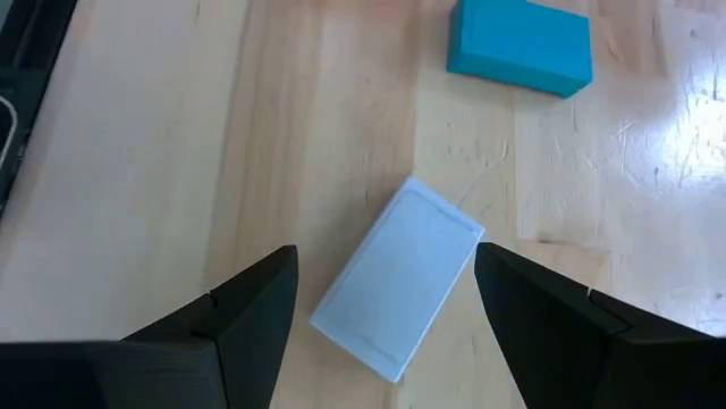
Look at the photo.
To shift the view from the white eraser block at (x=381, y=302) toward the teal block at (x=517, y=40), should the camera pan left or right?
right
False or true: from the camera, it is false that the teal block at (x=517, y=40) is right of the white eraser block at (x=381, y=302)?
false
